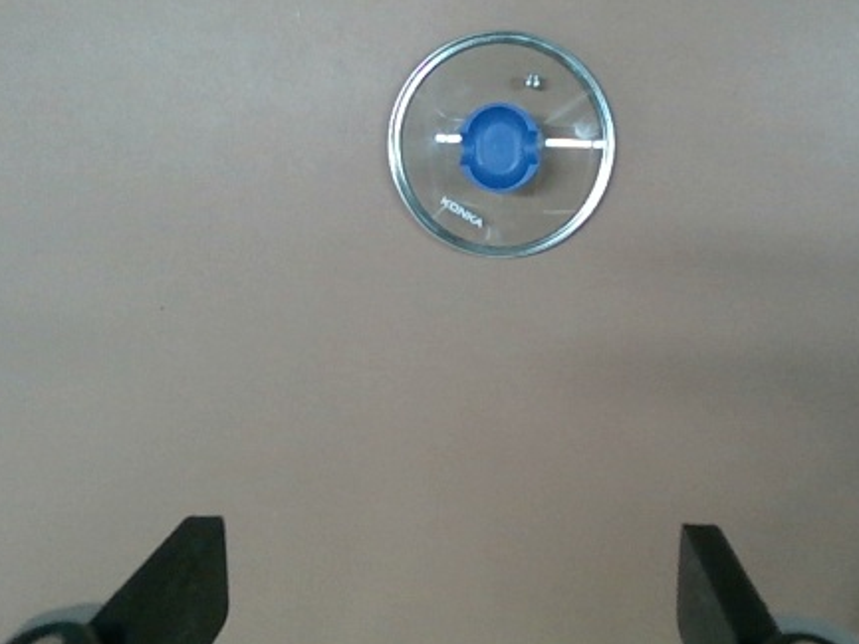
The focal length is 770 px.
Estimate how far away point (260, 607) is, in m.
0.663
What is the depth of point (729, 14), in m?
0.577
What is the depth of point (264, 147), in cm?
59.7
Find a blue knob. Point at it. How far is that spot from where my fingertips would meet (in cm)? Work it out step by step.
Where the fingertips would meet: at (453, 568), depth: about 16.4 cm
Blue knob: at (498, 135), depth: about 53.6 cm
Forward = object depth - fingertip depth = 53.6 - 16.4 = 37.2 cm
Right of the fingertips: about 0.8 cm
Down from the fingertips: about -16.1 cm
Total distance = sqrt(forward^2 + right^2 + down^2) = sqrt(37.2^2 + 0.8^2 + (-16.1)^2) = 40.5 cm
